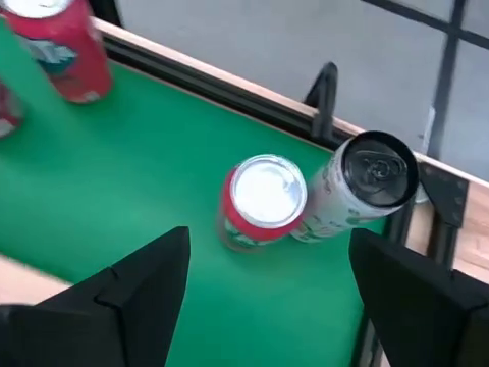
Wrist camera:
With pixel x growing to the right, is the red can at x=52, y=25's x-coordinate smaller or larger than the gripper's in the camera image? Smaller.
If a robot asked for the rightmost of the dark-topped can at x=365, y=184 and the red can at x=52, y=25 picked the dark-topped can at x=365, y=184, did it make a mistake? No.
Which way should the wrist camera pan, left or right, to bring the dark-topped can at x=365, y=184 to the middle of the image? Right.
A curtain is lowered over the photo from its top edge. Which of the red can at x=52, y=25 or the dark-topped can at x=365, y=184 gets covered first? The red can.
